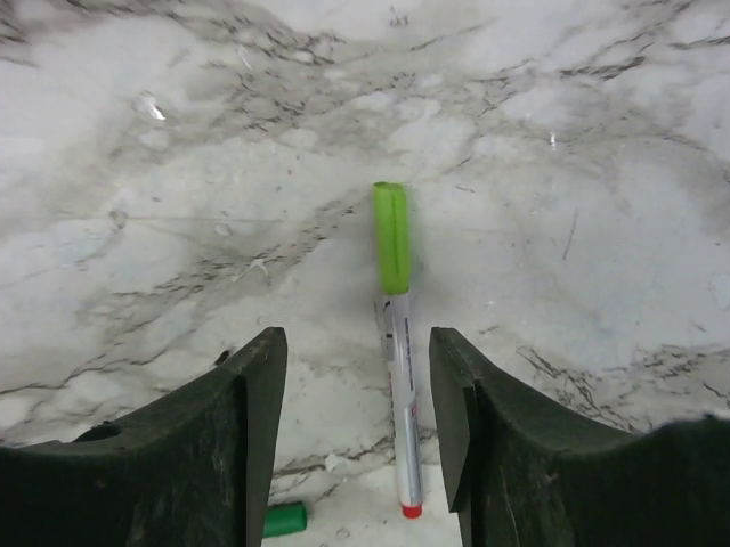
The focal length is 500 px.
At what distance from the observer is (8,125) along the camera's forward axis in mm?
190

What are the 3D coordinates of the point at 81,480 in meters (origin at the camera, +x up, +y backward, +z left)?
(-0.020, -0.048, 0.027)

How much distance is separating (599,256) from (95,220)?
0.652 ft

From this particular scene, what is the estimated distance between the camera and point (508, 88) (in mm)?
180

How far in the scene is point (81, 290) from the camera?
203mm

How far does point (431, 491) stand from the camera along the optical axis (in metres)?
0.21

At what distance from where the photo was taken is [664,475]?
0.115 ft

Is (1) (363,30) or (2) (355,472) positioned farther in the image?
(2) (355,472)

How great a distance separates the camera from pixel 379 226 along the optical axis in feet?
0.61

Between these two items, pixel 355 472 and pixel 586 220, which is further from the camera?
pixel 355 472

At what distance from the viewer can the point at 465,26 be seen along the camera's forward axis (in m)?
0.18

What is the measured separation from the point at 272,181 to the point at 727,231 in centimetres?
17.8

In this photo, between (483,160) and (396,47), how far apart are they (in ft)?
0.17

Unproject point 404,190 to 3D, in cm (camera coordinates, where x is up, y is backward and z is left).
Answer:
(3.0, -18.1, -1.5)

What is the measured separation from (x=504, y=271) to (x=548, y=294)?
20mm

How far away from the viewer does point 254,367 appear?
11.0cm

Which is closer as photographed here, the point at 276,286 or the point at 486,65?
the point at 486,65

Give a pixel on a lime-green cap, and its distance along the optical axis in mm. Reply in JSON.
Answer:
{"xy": [392, 237], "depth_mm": 185}
